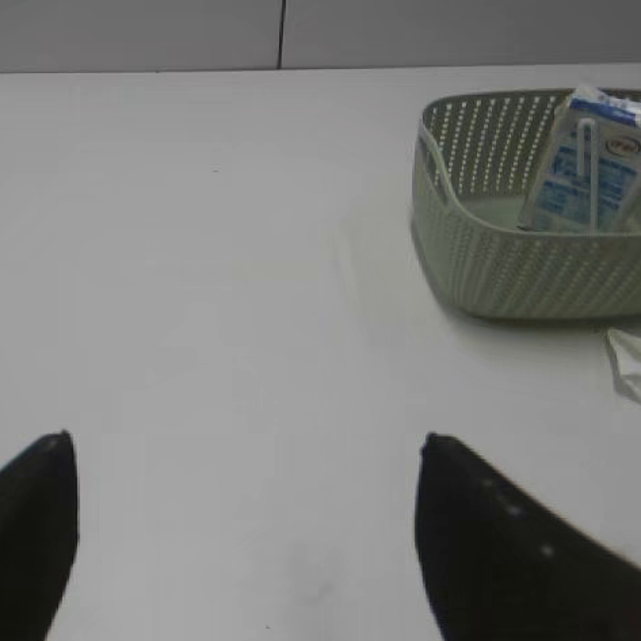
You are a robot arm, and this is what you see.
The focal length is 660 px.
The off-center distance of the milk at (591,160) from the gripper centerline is 23 cm right.
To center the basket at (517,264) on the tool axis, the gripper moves 17 cm right and 5 cm down.
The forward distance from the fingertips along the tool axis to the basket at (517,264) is 31 cm.
